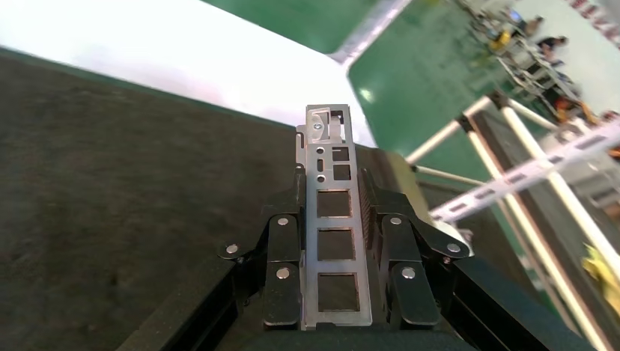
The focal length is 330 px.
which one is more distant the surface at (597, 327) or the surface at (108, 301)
I think the surface at (597, 327).
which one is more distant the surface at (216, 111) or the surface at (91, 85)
I think the surface at (216, 111).
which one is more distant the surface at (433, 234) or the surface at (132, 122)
I think the surface at (132, 122).
